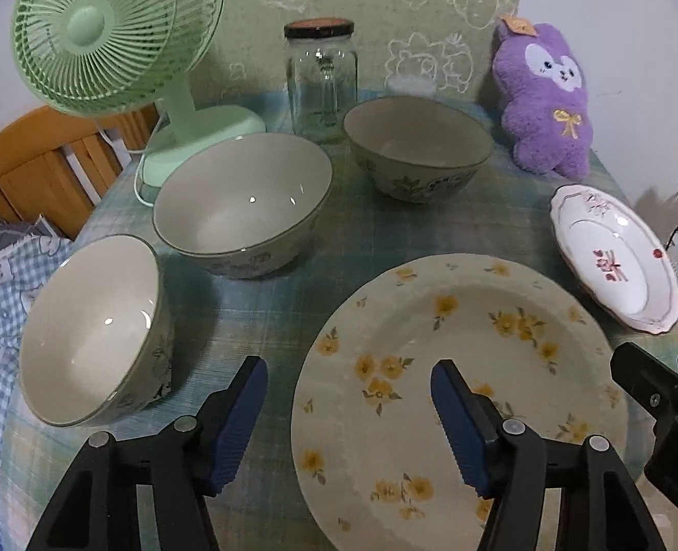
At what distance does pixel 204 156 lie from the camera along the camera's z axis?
0.22m

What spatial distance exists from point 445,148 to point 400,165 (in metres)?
0.09

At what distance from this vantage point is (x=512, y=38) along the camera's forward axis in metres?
0.26

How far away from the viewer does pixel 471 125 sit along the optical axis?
0.24m

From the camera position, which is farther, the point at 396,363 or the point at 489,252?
the point at 489,252

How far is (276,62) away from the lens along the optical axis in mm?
368

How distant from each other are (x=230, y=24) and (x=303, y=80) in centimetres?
20.2

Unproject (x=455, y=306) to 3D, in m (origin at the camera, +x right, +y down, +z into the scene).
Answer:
(0.072, 0.019, 0.186)

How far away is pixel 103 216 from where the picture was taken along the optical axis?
0.29m

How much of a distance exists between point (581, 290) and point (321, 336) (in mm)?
222

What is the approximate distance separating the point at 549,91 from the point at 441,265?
0.27m

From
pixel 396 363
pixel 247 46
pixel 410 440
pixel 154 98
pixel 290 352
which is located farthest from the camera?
pixel 247 46

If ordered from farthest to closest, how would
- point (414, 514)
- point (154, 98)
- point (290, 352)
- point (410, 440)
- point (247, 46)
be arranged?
1. point (247, 46)
2. point (154, 98)
3. point (290, 352)
4. point (410, 440)
5. point (414, 514)

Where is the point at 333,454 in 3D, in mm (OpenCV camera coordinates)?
(-3, 84, 132)

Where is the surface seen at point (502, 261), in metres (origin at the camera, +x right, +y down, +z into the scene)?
(0.109, -0.009, 0.190)

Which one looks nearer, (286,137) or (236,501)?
(236,501)

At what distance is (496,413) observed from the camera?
0.252 ft

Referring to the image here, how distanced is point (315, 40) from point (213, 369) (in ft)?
0.96

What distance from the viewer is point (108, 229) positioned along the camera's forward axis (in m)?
0.28

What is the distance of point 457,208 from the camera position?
0.27 meters

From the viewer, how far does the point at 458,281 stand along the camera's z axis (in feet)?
0.61

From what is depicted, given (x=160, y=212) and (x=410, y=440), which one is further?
(x=160, y=212)

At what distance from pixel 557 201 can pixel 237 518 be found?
34.5 cm
